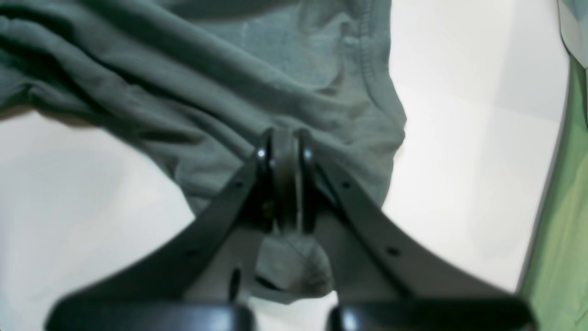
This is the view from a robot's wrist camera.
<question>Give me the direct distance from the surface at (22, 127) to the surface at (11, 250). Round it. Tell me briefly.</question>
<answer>Looks like 3 inches.</answer>
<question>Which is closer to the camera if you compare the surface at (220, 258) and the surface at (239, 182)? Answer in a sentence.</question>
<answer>It looks like the surface at (220, 258) is nearer.</answer>
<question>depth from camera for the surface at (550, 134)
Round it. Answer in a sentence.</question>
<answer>Its depth is about 12 inches.</answer>
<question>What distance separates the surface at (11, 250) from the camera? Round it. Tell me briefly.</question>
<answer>About 6 inches.</answer>
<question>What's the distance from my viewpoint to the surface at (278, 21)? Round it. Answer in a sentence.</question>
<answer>It's roughly 8 inches from the lens.</answer>
